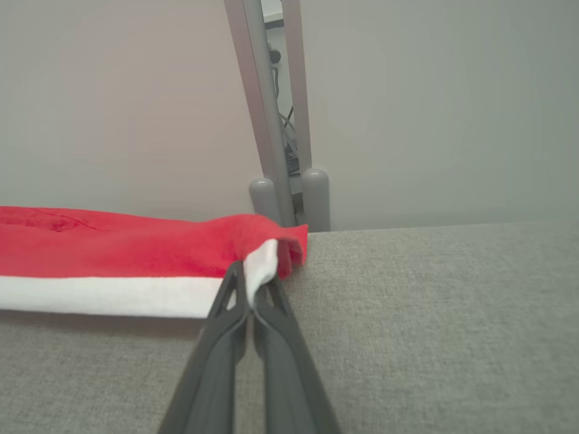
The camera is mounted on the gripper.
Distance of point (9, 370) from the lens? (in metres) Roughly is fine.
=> 0.14 metres
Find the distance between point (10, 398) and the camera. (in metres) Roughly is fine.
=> 0.12 metres
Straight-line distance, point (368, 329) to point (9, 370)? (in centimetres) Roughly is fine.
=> 18 centimetres
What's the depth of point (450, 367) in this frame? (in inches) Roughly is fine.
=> 5 inches
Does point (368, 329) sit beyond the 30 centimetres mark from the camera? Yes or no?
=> no
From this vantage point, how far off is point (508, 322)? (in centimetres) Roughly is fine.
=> 13 centimetres
